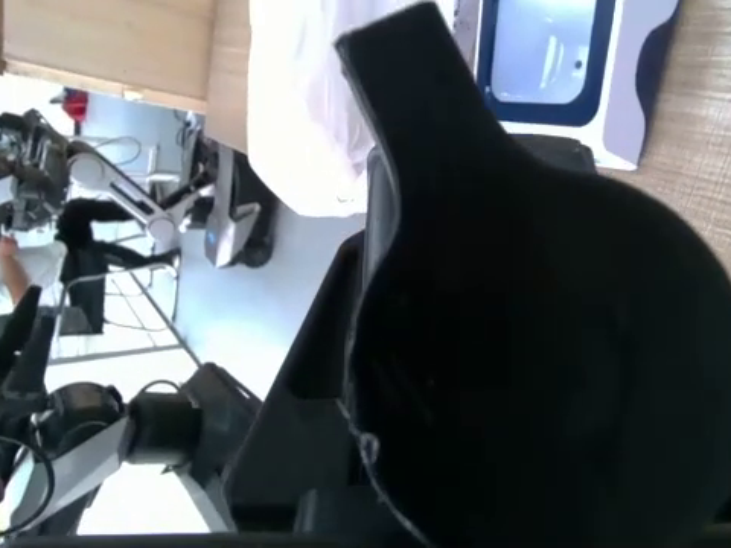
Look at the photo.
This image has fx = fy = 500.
Relative to the camera, the point at (248, 258) sits at a depth of 7 feet.
The depth of the point at (210, 218) is 7 feet.
The distance between the camera and the point at (238, 209) comes out to 7 feet.
